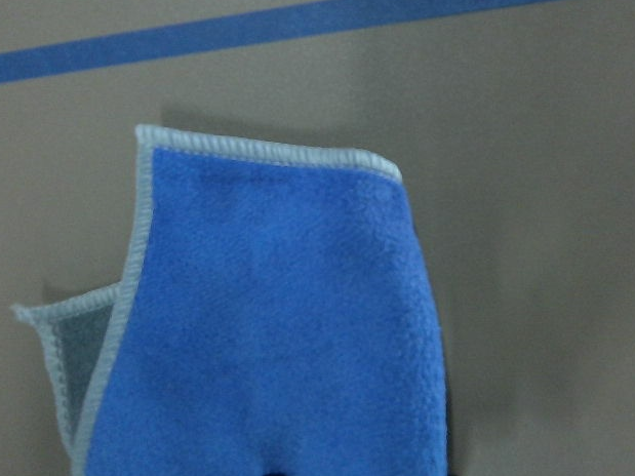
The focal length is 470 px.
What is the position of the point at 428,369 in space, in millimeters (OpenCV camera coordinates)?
(30, 36, 129)

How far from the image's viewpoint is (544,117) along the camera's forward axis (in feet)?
0.48

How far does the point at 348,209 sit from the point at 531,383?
0.271 ft

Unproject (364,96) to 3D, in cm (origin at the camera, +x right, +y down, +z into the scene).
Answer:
(1.5, -4.5, 15.2)

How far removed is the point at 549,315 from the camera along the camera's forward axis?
150 mm

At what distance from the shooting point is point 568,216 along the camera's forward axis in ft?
0.48

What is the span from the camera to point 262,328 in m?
0.15

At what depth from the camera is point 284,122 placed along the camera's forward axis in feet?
0.51

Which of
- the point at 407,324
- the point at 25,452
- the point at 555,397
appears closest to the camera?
the point at 407,324

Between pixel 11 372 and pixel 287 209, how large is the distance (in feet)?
0.41

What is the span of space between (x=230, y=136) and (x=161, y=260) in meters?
0.05

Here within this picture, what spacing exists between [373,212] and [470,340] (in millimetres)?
55

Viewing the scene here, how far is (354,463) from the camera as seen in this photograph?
132 millimetres

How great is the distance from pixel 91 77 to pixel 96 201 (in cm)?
4.3

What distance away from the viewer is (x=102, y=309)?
0.529 ft

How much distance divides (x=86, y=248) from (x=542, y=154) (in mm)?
157

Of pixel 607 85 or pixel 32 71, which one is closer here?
pixel 607 85

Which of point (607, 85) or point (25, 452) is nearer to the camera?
point (607, 85)

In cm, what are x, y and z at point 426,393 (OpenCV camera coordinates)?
(3.0, 4.2, 12.9)

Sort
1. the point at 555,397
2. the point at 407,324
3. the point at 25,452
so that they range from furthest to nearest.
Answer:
1. the point at 25,452
2. the point at 555,397
3. the point at 407,324

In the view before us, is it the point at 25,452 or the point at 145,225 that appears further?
the point at 25,452

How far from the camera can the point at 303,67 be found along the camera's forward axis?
6.07 inches

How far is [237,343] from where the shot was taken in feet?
0.48
